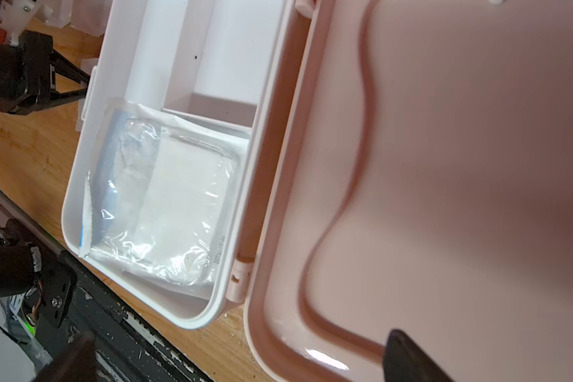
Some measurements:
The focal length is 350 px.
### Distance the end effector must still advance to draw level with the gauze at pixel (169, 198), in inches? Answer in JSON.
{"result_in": 5.2}

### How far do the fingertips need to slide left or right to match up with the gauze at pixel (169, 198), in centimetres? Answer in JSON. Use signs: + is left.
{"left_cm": 5.0}

